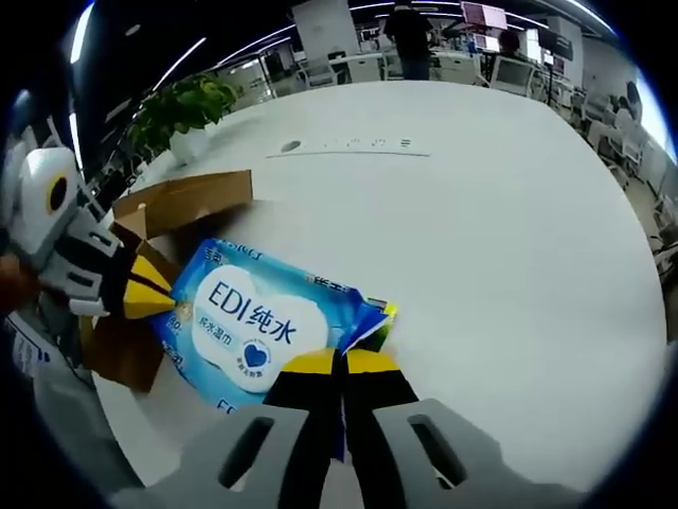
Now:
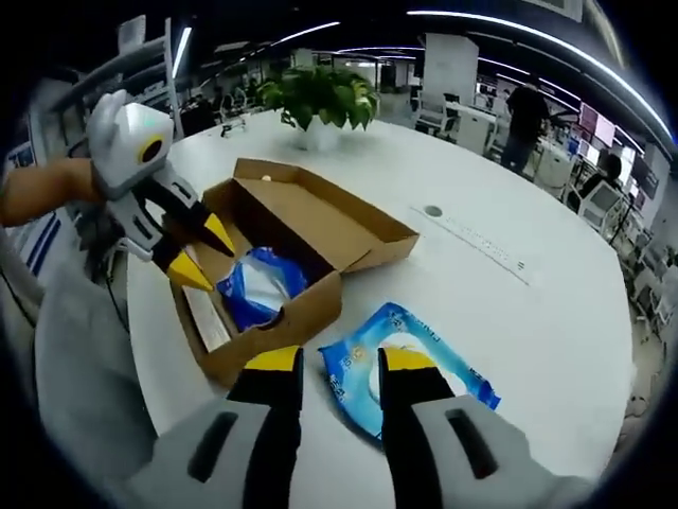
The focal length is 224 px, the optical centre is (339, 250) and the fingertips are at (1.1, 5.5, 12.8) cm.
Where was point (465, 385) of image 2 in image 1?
[318, 305]
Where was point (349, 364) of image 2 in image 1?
[178, 325]
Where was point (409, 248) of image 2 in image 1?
[248, 189]
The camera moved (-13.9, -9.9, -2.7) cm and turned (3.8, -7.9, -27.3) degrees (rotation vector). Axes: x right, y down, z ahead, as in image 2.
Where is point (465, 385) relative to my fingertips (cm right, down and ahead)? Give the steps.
Same point in image 1: (318, 305)
Lens distortion: too large to triangulate
Estimated depth ≈ 16.4 cm
Right of the camera ≈ 12.3 cm
Down from the camera ≈ 13.2 cm
Offset = (right, down, depth) − fingertips = (12.3, 13.2, 16.4) − (1.1, 5.5, 12.8) = (11.2, 7.7, 3.6) cm
If I closed now, would that point be between the fingertips? no
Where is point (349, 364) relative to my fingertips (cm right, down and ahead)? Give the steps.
Same point in image 1: (178, 325)
Lens distortion: too large to triangulate
Estimated depth ≈ 19.1 cm
Right of the camera ≈ 0.9 cm
Down from the camera ≈ 10.7 cm
Offset = (right, down, depth) − fingertips = (0.9, 10.7, 19.1) − (1.1, 5.5, 12.8) = (-0.2, 5.2, 6.3) cm
If I closed now, would that point be between the fingertips? no
